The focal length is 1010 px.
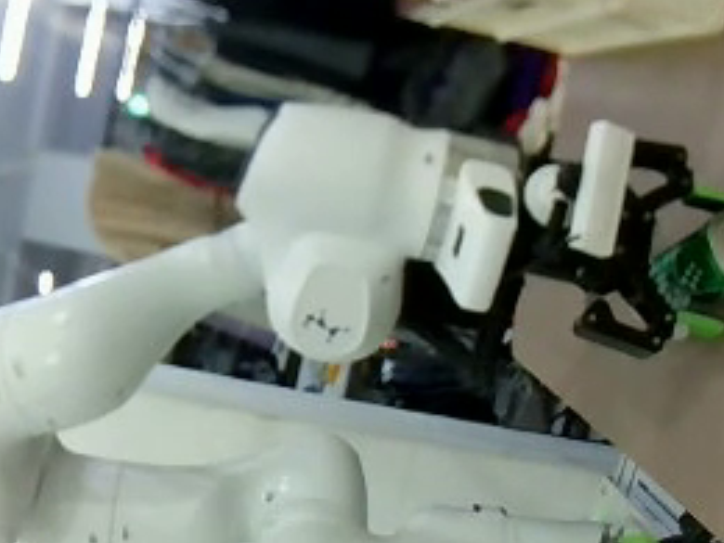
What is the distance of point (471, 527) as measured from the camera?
0.90 metres

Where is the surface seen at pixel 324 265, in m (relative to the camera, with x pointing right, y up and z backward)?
(-0.025, 0.004, -0.692)

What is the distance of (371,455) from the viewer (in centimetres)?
167.9

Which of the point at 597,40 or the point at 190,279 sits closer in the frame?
the point at 190,279

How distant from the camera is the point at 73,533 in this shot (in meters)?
0.84

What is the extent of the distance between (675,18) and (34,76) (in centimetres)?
367.3

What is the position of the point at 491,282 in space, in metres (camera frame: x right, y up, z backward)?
(0.084, -0.007, -0.654)

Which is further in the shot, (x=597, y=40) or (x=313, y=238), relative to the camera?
(x=597, y=40)

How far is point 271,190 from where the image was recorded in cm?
69.3

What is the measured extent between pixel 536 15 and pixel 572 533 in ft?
1.56

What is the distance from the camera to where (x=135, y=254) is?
1.79 metres

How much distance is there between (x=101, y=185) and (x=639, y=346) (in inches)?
51.16

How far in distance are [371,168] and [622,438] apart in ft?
1.02

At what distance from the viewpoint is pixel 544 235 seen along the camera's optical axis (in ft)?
2.16

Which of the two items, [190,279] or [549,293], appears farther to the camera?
[549,293]

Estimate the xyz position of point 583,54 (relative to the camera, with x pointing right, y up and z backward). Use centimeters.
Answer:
(23.7, 22.9, -104.6)

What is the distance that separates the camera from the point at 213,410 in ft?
5.54

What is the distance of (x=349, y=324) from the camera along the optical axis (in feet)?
2.31

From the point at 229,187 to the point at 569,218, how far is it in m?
1.12

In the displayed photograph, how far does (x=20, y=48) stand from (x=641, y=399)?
3.60 m

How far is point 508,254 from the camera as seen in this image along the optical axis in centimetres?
65.6
